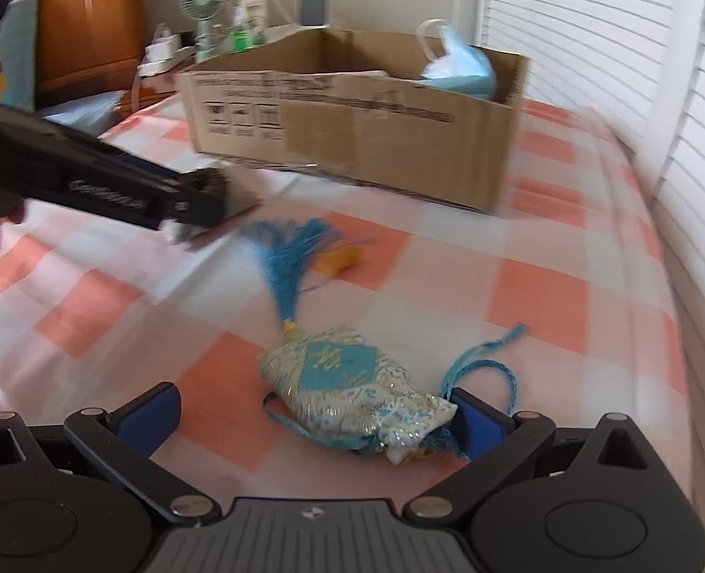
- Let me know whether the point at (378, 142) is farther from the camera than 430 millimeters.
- nope
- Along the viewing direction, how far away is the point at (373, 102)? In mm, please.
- 232 millimeters
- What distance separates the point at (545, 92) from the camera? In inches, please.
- 24.2 inches
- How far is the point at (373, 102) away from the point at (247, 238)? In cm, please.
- 11.4 centimeters
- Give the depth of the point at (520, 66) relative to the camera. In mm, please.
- 358 millimeters
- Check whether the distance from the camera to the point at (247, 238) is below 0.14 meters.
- nope
